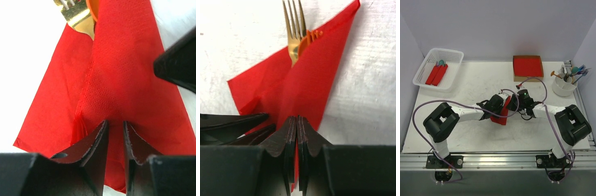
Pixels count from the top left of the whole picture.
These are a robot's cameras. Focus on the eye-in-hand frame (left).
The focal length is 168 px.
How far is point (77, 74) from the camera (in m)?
0.143
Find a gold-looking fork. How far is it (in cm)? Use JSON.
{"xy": [74, 12], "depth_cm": 13.3}
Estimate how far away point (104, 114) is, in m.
0.149
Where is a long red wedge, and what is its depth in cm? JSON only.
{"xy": [127, 76], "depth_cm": 14.2}
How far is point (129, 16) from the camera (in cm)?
13.5
